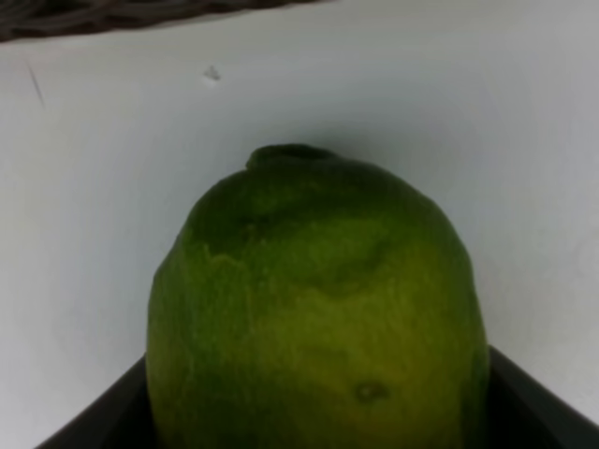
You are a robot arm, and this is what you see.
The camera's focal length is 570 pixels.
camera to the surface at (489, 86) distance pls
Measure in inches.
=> 4.8in
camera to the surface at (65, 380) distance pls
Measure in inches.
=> 5.3in
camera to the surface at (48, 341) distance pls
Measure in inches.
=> 5.3in
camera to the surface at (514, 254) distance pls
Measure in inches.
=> 4.9in
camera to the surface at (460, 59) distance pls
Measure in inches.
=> 4.8in
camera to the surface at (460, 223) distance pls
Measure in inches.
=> 4.9in
